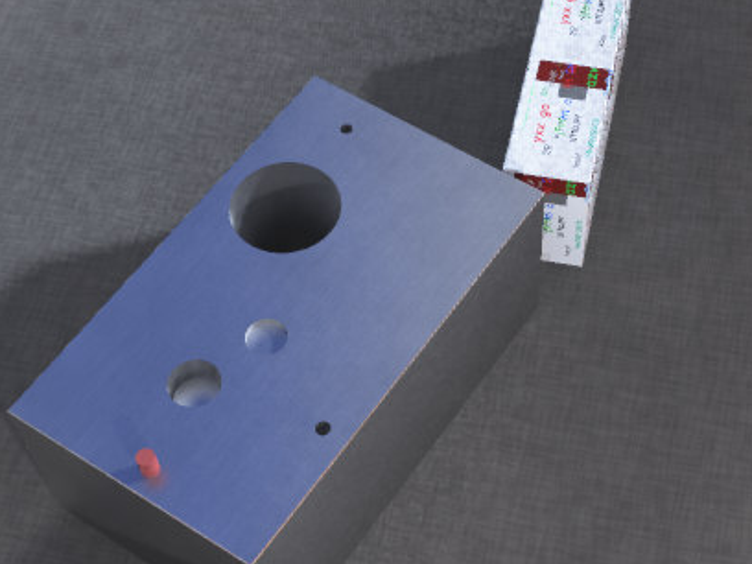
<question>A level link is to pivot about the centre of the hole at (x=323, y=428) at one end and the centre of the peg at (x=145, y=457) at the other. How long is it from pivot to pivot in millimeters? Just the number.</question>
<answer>62</answer>
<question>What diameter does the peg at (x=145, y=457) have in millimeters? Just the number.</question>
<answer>7</answer>
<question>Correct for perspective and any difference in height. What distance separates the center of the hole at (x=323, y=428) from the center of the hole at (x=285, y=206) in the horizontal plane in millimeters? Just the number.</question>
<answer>99</answer>
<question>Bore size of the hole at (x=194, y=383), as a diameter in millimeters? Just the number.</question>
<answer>20</answer>
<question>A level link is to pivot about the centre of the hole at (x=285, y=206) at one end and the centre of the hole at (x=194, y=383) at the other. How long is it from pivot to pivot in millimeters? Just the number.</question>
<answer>83</answer>
